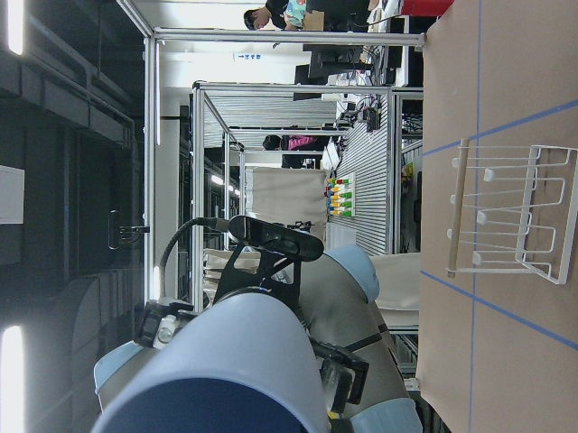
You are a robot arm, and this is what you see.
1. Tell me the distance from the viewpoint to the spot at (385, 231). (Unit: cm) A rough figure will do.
That's 205 cm.
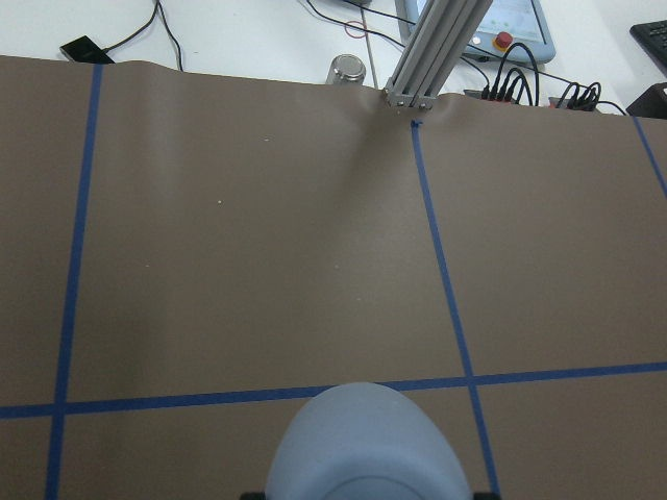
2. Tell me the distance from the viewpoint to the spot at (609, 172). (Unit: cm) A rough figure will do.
That's 68 cm.
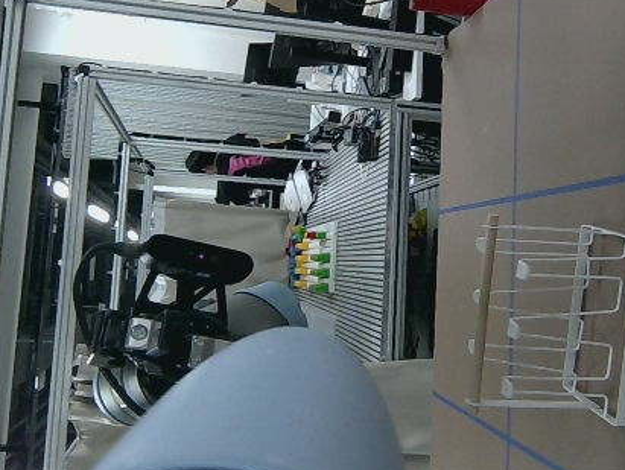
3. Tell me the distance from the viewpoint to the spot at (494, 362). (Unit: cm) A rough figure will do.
That's 122 cm.
